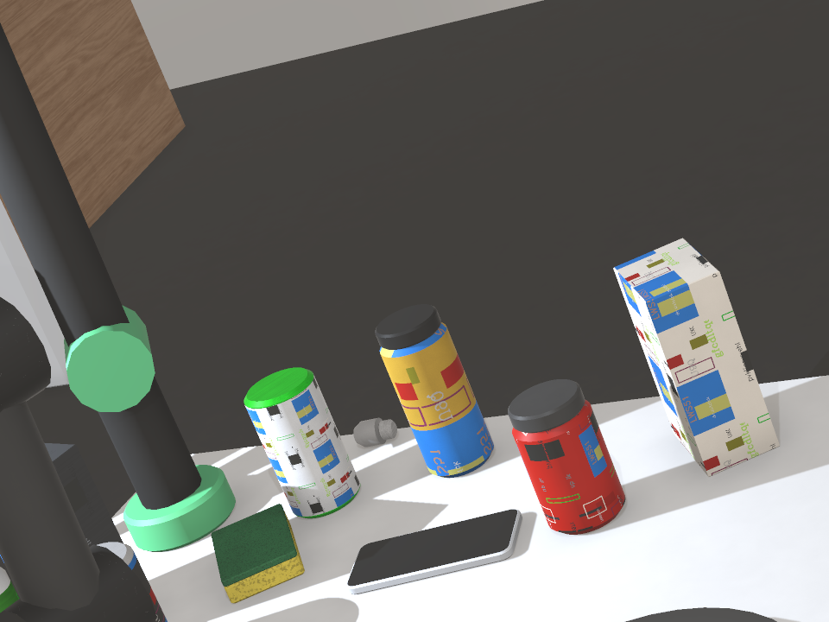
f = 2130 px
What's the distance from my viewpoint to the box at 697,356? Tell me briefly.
Close to 1.7 meters.
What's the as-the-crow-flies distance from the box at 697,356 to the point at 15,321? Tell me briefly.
About 0.5 meters.
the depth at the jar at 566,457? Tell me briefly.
About 1.7 meters from the camera.
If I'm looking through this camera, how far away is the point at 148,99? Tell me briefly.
6.6 meters, roughly.
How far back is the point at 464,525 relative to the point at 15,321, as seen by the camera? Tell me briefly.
About 0.3 meters further away.
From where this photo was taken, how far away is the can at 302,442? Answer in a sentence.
The depth is 1.9 meters.
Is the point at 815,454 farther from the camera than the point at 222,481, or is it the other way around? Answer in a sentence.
The point at 222,481 is more distant.
